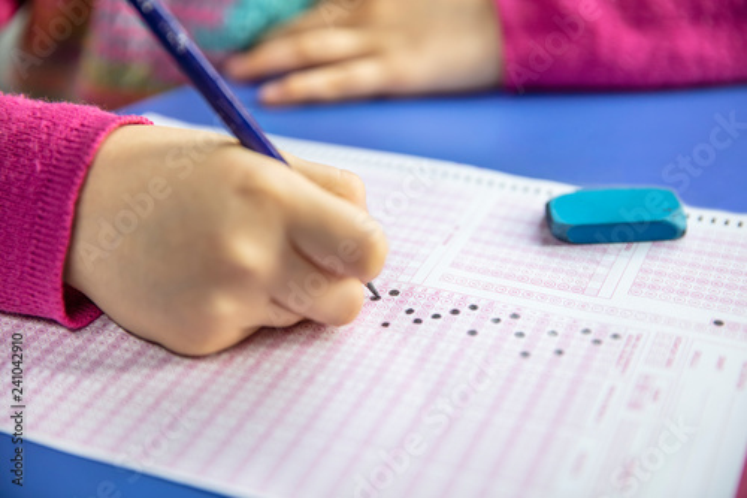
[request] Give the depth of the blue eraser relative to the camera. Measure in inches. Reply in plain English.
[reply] The camera is separated from the blue eraser by 17.8 inches.
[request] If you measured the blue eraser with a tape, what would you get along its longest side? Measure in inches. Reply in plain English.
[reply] From one end to the other, the blue eraser is roughly 1.9 inches.
